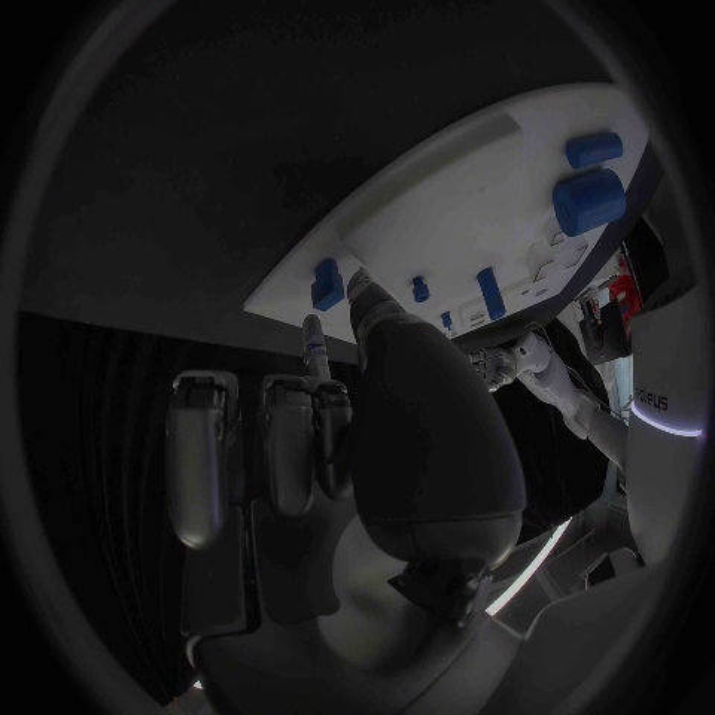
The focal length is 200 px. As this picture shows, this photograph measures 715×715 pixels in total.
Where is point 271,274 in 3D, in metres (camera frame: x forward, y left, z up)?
(0.145, 0.064, 0.052)

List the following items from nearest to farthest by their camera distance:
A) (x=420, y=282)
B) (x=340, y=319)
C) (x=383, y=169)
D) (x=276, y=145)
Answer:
(x=276, y=145) → (x=383, y=169) → (x=420, y=282) → (x=340, y=319)

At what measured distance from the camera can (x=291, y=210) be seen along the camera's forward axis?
0.106 metres

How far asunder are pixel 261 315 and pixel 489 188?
0.205m

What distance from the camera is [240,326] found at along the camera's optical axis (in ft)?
0.691

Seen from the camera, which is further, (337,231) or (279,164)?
(337,231)

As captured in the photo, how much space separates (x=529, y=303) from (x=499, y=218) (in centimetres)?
30.0

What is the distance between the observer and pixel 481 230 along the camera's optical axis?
0.110 metres

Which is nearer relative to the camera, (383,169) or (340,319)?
(383,169)

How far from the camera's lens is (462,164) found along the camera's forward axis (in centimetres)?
7.1

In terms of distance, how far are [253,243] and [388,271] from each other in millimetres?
97

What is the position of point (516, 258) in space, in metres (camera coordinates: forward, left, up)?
(0.159, -0.172, 0.083)

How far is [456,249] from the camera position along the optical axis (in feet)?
0.417

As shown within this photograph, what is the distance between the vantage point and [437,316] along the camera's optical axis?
279 mm

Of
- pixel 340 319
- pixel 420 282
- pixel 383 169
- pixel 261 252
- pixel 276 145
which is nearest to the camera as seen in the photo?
pixel 276 145

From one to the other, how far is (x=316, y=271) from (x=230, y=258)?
6.6 centimetres

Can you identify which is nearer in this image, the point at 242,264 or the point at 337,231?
the point at 337,231

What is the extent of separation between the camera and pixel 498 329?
0.447 metres

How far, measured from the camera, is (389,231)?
4.23 inches

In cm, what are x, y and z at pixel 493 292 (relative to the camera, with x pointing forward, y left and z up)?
(15.0, -12.6, 4.6)

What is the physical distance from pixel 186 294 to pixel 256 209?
103 mm

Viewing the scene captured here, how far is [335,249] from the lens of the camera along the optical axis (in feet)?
0.430

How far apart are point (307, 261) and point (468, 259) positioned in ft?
0.416
